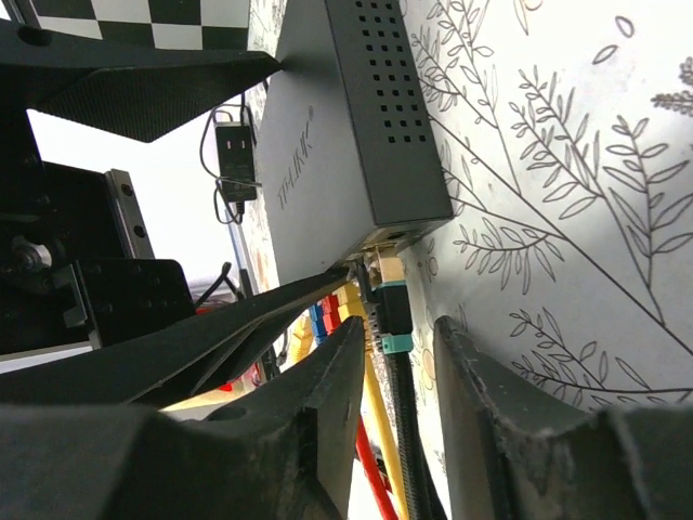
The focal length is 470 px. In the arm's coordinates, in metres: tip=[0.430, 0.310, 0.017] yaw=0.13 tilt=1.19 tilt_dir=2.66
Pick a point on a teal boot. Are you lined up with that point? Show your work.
Teal boot: at (396, 343)
Going straight down, the gripper lands at: (400, 322)
Gap right in the image: about 0.001 m
Gap up in the image: about -0.007 m
Image right, in the arm's axes = (cos(yaw), sin(yaw)) = (cos(0.13), sin(0.13)) = (0.992, 0.130)
Image up, in the arm's axes = (-sin(yaw), cos(yaw)) = (-0.130, 0.992)
Move = gap right * image right + gap up * image up = 0.001 * (0.992, 0.130) + (-0.007) * (-0.130, 0.992) = (0.002, -0.007) m
Goal = tip + move = (0.430, 0.310) + (0.002, -0.007) = (0.432, 0.303) m
Distance to move = sqrt(0.002^2 + (-0.007)^2) = 0.007 m
Lined up (within 0.02 m)? 0.007 < 0.02, so yes
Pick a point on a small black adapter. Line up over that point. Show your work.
Small black adapter: at (234, 163)
Going straight down, the gripper lands at: (400, 322)
Gap right in the image: about -0.352 m
Gap up in the image: about 0.020 m
Image right, in the arm's axes = (cos(yaw), sin(yaw)) = (cos(0.13), sin(0.13)) = (0.992, 0.130)
Image up, in the arm's axes = (-sin(yaw), cos(yaw)) = (-0.130, 0.992)
Move = gap right * image right + gap up * image up = -0.352 * (0.992, 0.130) + 0.020 * (-0.130, 0.992) = (-0.352, -0.026) m
Goal = tip + move = (0.430, 0.310) + (-0.352, -0.026) = (0.078, 0.284) m
Distance to move = sqrt((-0.352)^2 + (-0.026)^2) = 0.353 m
Lined up before the move (within 0.02 m)? 0.353 >= 0.02, so no
